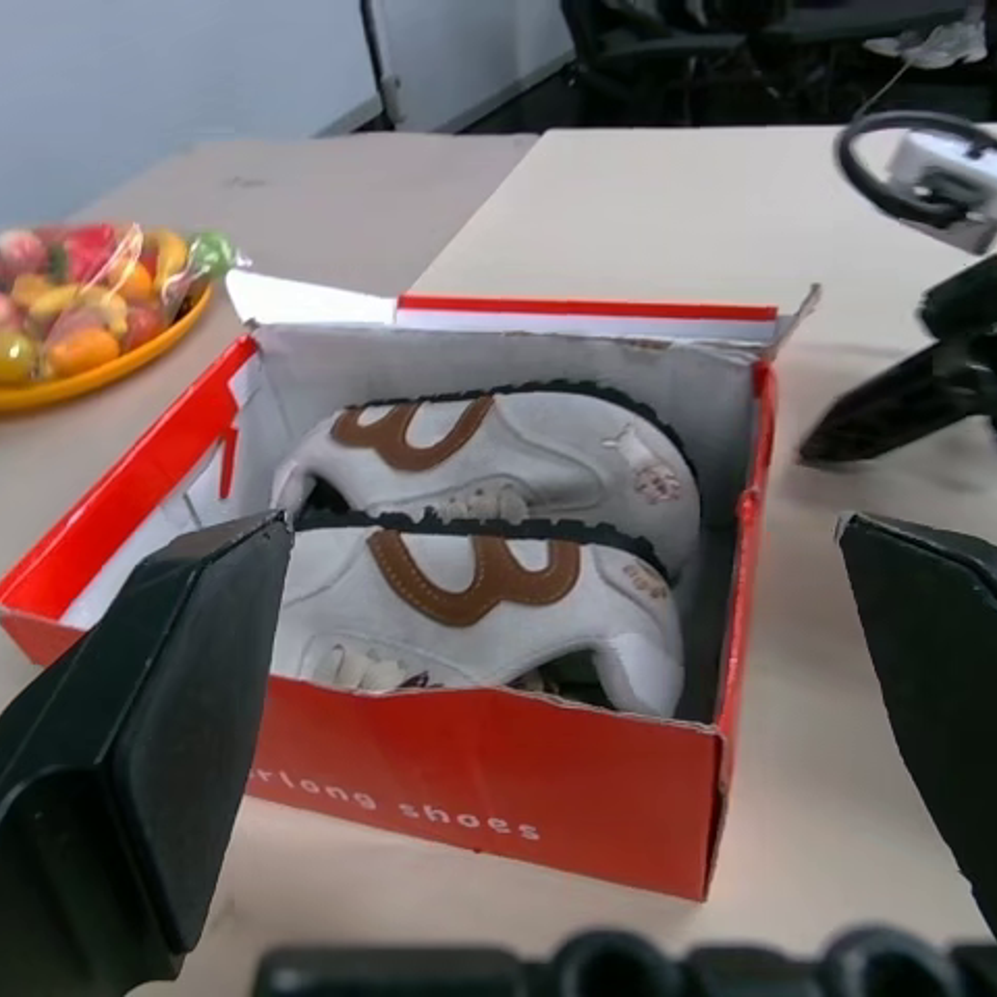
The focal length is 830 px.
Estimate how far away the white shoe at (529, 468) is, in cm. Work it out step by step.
Actual size: about 13.9 cm
Edge pixels: (309, 433), (699, 495)
Size in the image = sqrt((699 - 309)^2 + (495 - 433)^2) = 395 px
Depth = focal length * actual size / size in the image = 830 * 13.9 / 395 = 29.2 cm
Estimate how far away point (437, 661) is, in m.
0.227
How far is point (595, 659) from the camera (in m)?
0.218
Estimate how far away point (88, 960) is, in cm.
6.2
